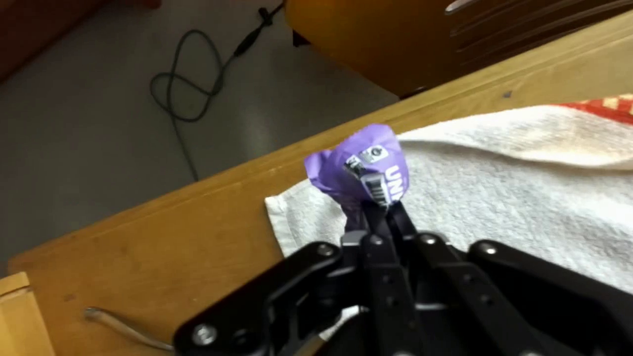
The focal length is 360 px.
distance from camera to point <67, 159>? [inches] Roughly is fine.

61 inches

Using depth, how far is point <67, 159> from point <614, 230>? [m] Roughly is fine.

1.82 meters

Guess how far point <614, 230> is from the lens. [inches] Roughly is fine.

8 inches

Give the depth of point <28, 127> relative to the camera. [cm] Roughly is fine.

159 centimeters

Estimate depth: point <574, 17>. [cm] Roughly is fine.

39 centimeters

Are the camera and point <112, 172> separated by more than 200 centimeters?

nope

